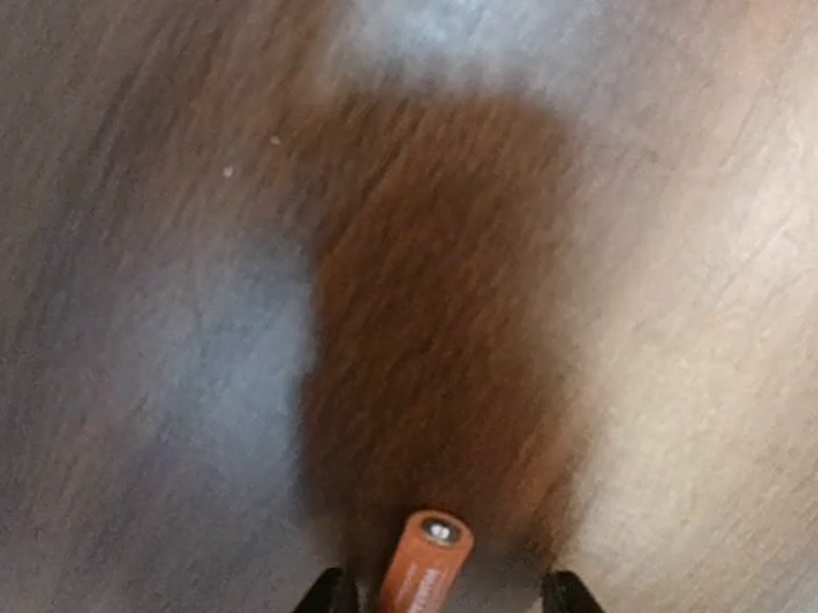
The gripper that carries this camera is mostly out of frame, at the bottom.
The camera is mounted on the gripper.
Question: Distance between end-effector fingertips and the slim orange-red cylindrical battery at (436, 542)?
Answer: About 13 mm

